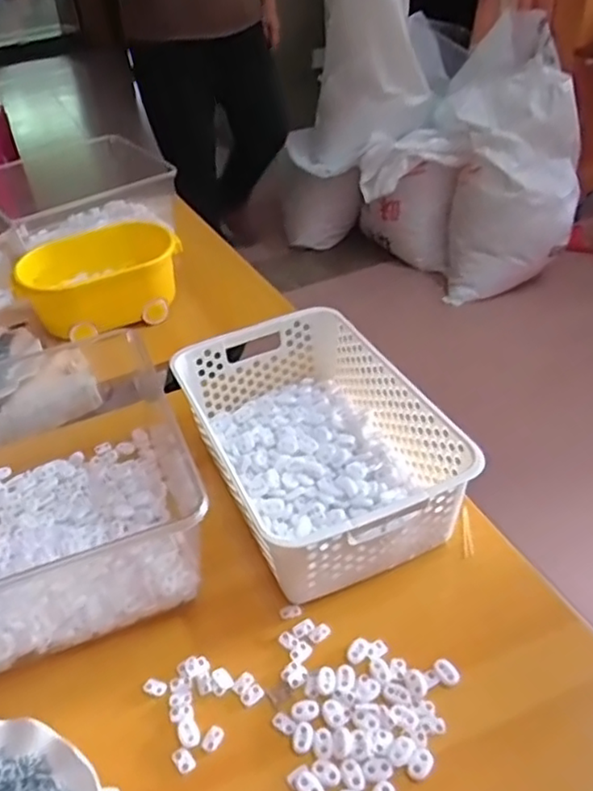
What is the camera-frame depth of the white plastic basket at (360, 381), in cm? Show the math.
Edges: (278, 317), (401, 563)
Physical size across the line of sight ≈ 28.4 cm
Size in pixels = √((401 - 278)² + (563 - 317)²) = 275 px
Focal length ≈ 650 px
Depth = focal length × physical size / size in pixels = 650 × 28.4 / 275 = 67.1 cm
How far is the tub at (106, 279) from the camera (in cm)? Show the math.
Edges: (12, 278), (181, 250)
Physical size across the line of sight ≈ 25.9 cm
Size in pixels = √((181 - 12)² + (278 - 250)²) = 171 px
Depth = focal length × physical size / size in pixels = 650 × 25.9 / 171 = 98.5 cm
